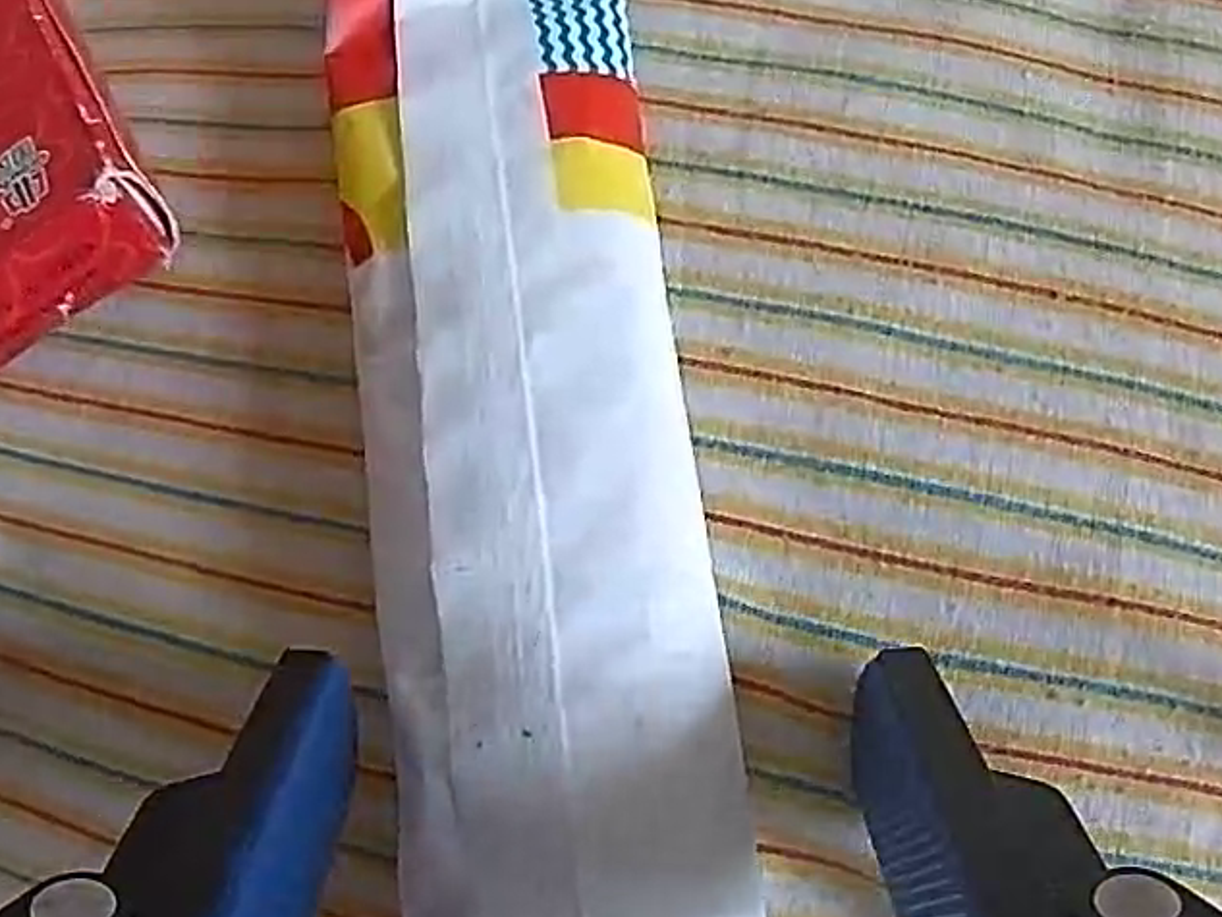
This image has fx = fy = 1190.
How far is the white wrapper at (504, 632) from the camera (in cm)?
12.1
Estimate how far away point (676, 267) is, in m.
0.146
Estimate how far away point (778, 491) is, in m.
0.133
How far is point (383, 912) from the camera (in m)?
0.124
